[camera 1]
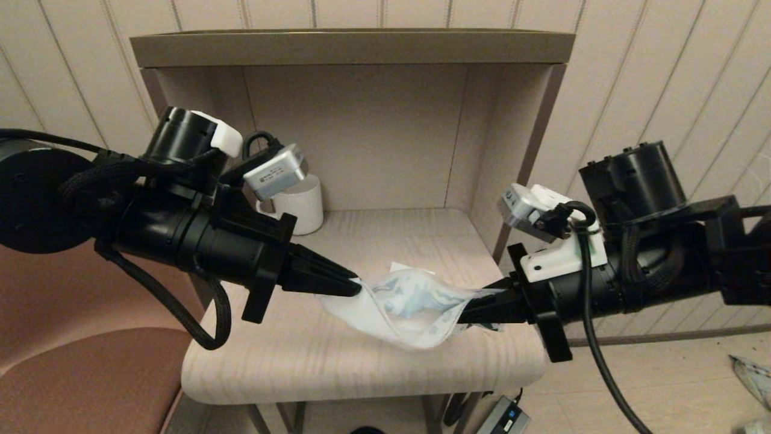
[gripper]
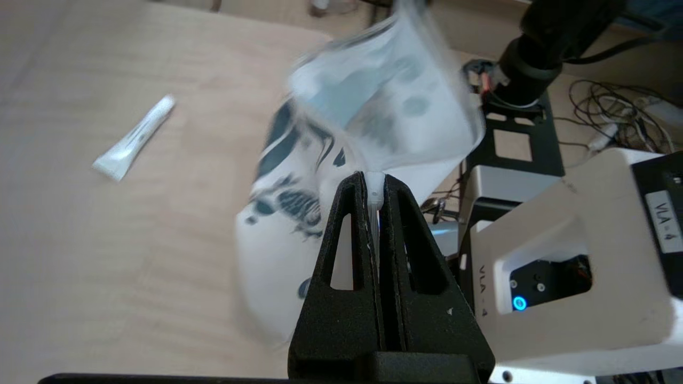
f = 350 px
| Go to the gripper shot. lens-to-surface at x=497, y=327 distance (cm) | 37.7 |
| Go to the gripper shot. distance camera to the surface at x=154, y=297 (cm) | 22.0 |
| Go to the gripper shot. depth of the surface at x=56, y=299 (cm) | 21.1 |
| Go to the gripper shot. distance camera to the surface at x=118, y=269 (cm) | 22.4 |
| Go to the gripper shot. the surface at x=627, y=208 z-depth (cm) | 23.7 |
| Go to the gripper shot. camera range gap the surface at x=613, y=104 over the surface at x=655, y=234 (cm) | 130.3 |
